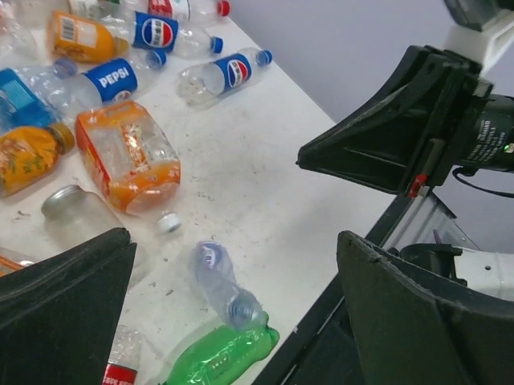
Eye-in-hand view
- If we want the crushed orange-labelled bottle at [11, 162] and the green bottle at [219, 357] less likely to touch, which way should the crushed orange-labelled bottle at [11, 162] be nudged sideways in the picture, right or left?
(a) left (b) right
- a
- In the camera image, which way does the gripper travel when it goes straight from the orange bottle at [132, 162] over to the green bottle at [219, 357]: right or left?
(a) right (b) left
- a
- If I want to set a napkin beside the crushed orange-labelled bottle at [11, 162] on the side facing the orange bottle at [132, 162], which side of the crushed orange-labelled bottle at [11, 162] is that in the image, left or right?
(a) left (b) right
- b
